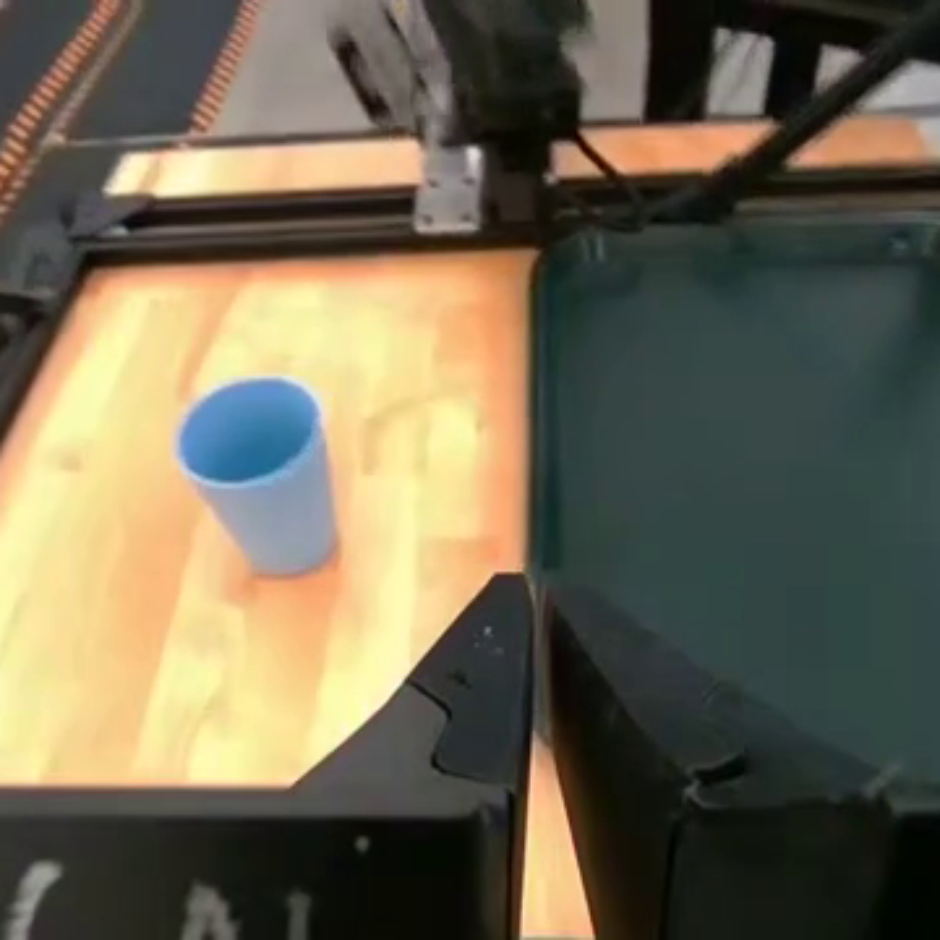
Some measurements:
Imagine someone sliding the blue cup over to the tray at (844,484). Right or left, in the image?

right

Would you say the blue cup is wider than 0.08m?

no

